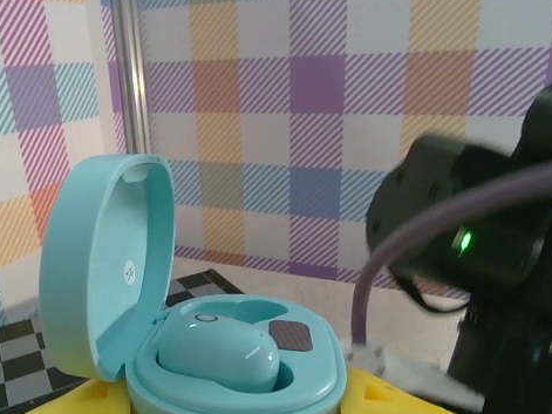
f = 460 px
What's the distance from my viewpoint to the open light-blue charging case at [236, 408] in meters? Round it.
0.06
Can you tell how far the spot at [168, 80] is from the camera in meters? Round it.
0.83
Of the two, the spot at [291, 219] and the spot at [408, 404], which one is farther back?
spot at [291, 219]
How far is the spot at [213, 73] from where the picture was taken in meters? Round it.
0.79
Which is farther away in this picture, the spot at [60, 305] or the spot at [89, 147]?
spot at [89, 147]
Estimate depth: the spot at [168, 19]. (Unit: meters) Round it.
0.79
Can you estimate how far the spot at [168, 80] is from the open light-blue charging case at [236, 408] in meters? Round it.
0.83
